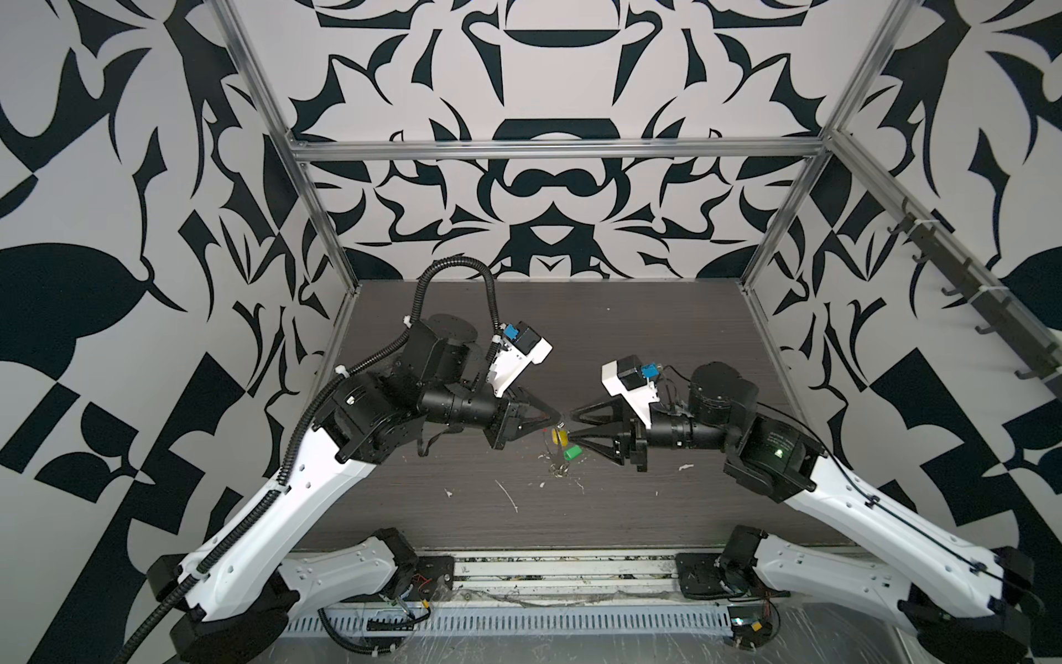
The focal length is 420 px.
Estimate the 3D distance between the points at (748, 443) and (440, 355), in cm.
37.6
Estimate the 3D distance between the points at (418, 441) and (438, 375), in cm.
10.4
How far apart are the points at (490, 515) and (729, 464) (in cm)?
51.4
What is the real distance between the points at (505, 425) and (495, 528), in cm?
43.8
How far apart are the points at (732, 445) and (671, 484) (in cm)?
43.2
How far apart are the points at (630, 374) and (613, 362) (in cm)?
3.5
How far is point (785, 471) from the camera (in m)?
0.460
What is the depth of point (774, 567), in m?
0.613
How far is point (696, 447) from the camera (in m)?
0.528
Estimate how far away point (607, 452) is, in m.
0.551
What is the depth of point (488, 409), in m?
0.498
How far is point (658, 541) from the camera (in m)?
0.798
